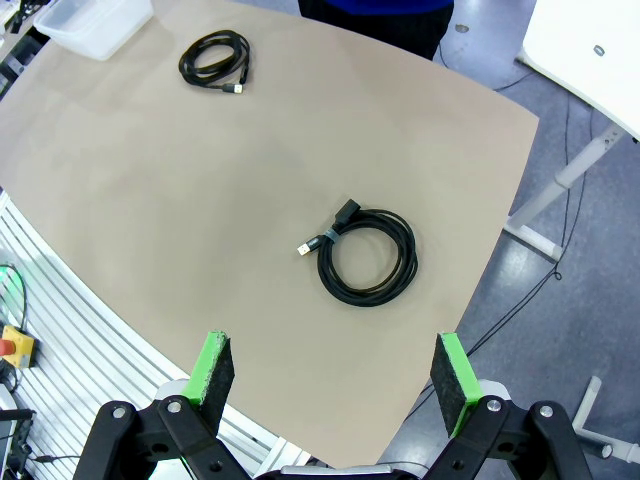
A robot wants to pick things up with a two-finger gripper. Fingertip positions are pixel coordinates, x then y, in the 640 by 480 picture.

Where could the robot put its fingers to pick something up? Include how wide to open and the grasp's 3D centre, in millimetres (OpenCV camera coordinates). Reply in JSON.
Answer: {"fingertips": [[387, 260], [423, 264]], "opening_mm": 46, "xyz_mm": [104, 18, 443]}

